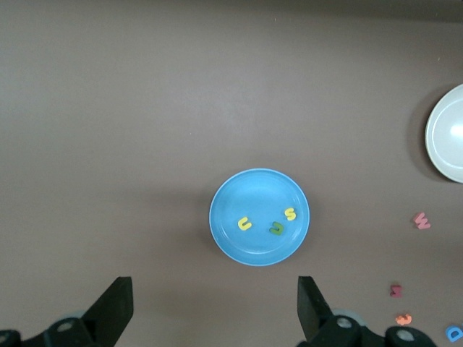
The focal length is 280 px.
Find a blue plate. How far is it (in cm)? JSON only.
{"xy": [259, 195], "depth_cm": 56.6}
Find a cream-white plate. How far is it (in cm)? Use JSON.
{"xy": [444, 128], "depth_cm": 54.5}
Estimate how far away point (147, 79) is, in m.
0.541
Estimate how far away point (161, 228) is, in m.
0.576
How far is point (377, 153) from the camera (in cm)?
56.3
